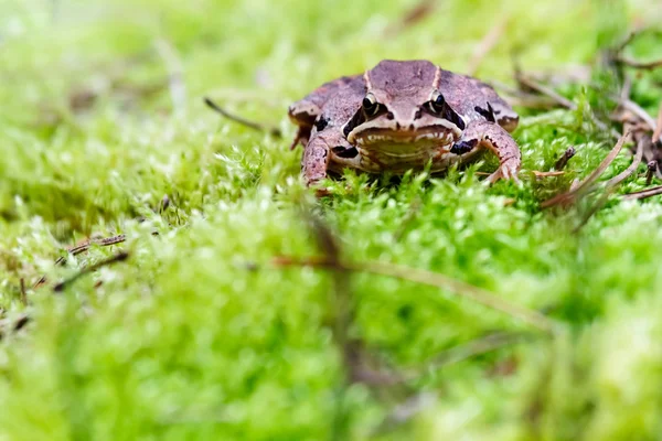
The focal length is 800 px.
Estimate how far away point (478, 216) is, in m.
0.138
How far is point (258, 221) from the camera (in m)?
0.134
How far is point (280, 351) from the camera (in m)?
0.120
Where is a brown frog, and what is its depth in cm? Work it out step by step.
Position in the image: (405, 122)
Opposite edges: (295, 120), (518, 120)
Size in pixels = 518 - 295 = 223 px
Real size ≈ 4.6 cm
Depth = focal length · real size / size in pixels = 800 · 4.6 / 223 = 16.5 cm
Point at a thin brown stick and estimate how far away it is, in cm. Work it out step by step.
Position in the image: (433, 282)
Opposite edges: (274, 260), (554, 322)
Size in pixels = √((554 - 274)² + (322 - 260)²) = 287 px
Real size ≈ 4.4 cm
Depth = focal length · real size / size in pixels = 800 · 4.4 / 287 = 12.3 cm
